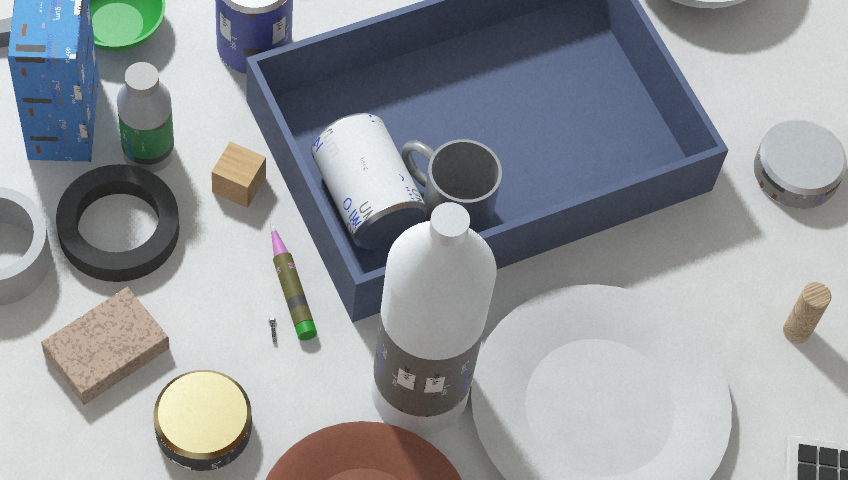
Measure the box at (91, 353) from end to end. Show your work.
Actual size ≈ 9.5 cm
Opposite edges: (60, 374), (150, 315)
Size in the image = √((150 − 60)² + (374 − 315)²) = 108 px
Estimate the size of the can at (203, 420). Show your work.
Actual size ≈ 8.8 cm
Opposite edges: (203, 370), (203, 470)
Size in the image = 470 − 370 = 100 px
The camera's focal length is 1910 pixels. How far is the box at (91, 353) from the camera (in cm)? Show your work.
Depth = focal length × actual size ÷ size in the image = 1910 × 9.5 ÷ 108 = 168.0 cm
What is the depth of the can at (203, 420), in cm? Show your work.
Depth = focal length × actual size ÷ size in the image = 1910 × 8.8 ÷ 100 = 168.1 cm
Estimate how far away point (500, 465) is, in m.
1.677
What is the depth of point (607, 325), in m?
1.761
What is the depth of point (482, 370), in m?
1.721
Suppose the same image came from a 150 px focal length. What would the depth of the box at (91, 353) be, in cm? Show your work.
Depth = focal length × actual size ÷ size in the image = 150 × 9.5 ÷ 108 = 13.2 cm
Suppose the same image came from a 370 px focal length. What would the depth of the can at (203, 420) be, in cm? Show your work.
Depth = focal length × actual size ÷ size in the image = 370 × 8.8 ÷ 100 = 32.6 cm
